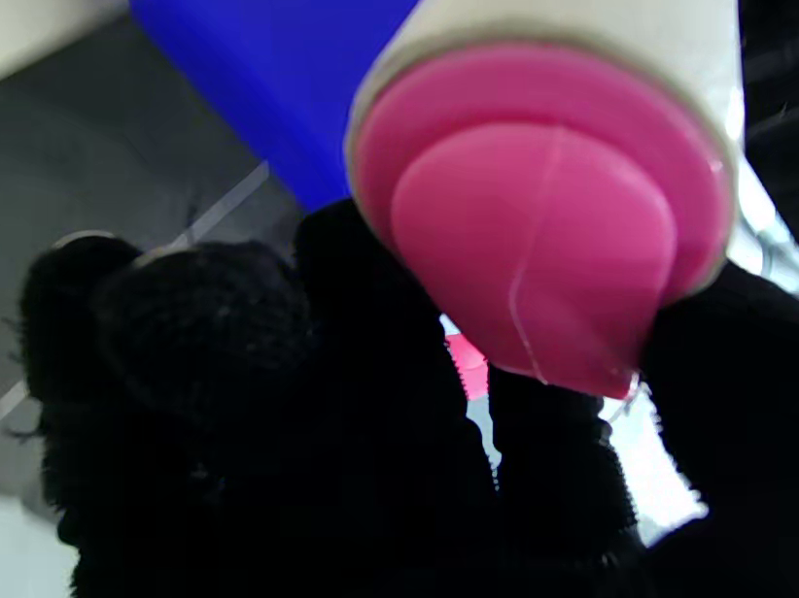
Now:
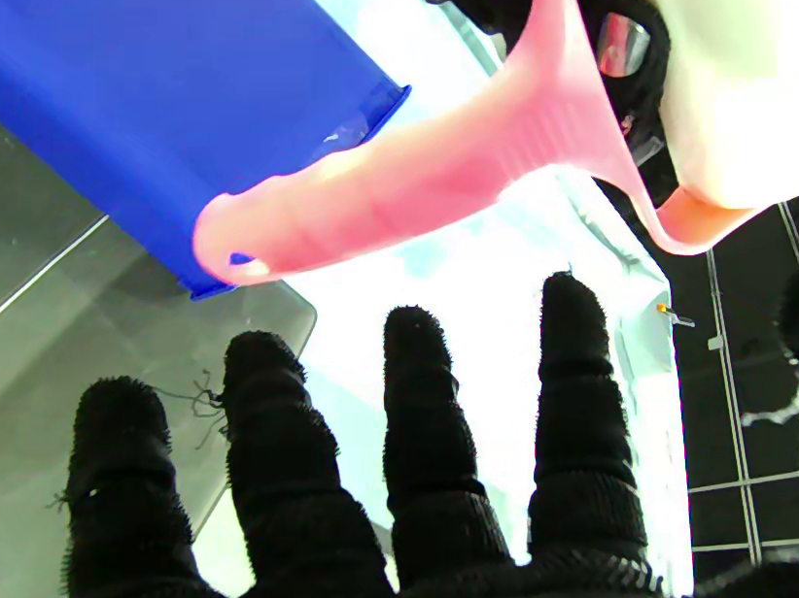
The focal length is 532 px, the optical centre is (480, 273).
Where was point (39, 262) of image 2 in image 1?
[210, 207]
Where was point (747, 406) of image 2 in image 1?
out of view
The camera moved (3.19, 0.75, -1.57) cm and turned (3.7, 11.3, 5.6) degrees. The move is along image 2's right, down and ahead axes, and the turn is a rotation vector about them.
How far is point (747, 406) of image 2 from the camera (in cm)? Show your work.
In image 1: out of view, so can't triangulate
Depth by eye ~ 263.6 cm
